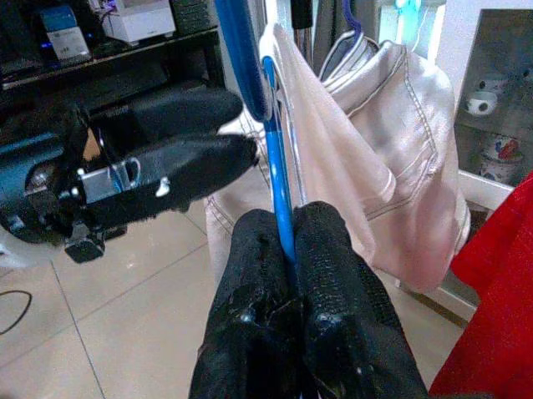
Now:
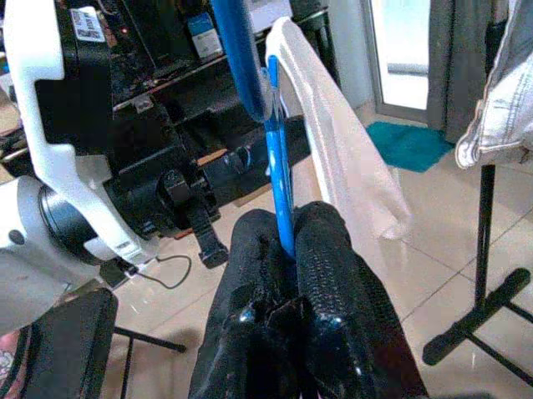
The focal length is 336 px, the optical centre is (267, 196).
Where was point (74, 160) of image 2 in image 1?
out of view
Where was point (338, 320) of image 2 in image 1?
on the gripper
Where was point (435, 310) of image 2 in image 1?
hidden
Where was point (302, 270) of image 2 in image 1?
on the gripper
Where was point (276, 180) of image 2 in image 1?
moved
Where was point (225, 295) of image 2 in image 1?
on the gripper
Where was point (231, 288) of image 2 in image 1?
on the gripper
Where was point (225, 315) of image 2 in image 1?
on the gripper
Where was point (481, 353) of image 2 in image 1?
out of view
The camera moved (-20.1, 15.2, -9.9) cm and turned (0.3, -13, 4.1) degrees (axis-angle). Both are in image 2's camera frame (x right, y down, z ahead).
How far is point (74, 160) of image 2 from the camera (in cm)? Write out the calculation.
Same point in image 1: out of view, so can't triangulate
Depth ≈ 11.6 cm
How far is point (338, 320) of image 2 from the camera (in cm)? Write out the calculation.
Same point in image 1: it moves with the camera, so can't triangulate
Depth ≈ 5.7 cm
